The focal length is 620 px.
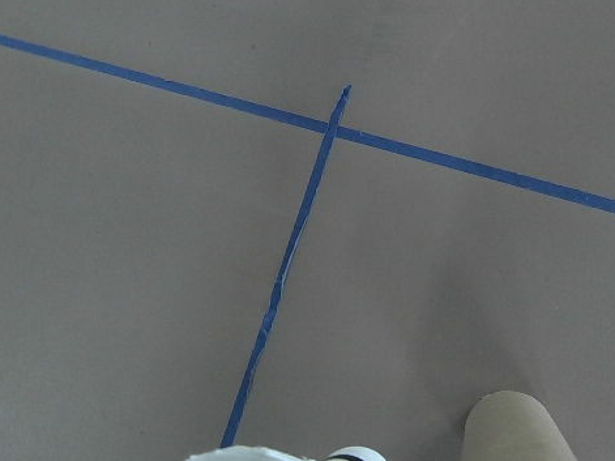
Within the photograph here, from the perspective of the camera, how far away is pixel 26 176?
61.0 cm

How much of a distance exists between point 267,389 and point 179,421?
0.281 feet

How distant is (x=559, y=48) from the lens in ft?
1.54

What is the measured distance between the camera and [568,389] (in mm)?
435

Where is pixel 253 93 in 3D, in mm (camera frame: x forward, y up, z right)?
(545, 120, -46)

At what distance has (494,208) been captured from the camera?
46.9 cm

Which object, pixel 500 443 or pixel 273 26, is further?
pixel 273 26

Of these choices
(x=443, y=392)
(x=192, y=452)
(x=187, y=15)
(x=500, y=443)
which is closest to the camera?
(x=500, y=443)

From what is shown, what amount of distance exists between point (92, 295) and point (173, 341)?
0.308ft

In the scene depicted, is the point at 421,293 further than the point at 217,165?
No

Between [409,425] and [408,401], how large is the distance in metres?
0.02

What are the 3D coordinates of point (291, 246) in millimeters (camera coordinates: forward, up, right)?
(516, -13, -13)

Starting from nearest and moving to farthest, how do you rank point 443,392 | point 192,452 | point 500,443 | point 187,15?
point 500,443, point 443,392, point 192,452, point 187,15

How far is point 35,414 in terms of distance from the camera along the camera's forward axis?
0.57 metres

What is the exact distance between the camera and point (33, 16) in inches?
24.88

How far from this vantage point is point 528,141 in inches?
18.42

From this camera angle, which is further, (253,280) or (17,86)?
(17,86)

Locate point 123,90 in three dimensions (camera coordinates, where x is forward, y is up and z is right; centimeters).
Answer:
(58.7, 13.0, -17.2)

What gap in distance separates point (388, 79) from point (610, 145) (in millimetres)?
179

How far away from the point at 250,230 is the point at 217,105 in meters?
0.12

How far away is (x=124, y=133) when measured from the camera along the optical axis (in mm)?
581

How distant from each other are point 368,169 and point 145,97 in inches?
8.86

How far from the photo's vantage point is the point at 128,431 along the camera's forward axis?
54.1 cm
